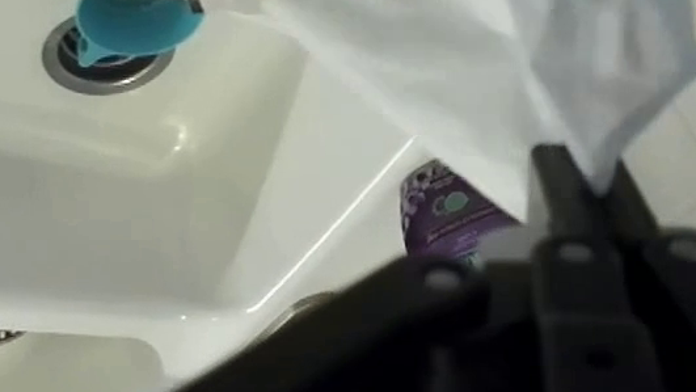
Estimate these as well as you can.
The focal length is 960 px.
[request] So how far away from us is point 552,235 in this picture in millimeters? Tell me briefly.
[reply] Roughly 138 mm from the viewpoint.
[request] When you look at this photo, can you tell me which of the two, point 656,369 or point 58,80, is positioned farther away from the camera that took it? Tell me briefly.
[reply] Point 58,80, I'd say.
[request] Estimate the distance between the camera and point 606,19. [millimeters] Tell me briefly.
[reply] Somewhere near 156 mm.
[request] Estimate the distance between the camera and point 222,382. [millimeters] Tell me briefly.
[reply] Maybe 104 mm.
[request] Point 291,358 is how far from the camera in millimeters? Tell me briefly.
[reply] Close to 107 mm.
[request] In this picture, how far from the camera is point 586,361 in millimeters? Tell me briefly.
[reply] The camera is 98 mm from point 586,361.
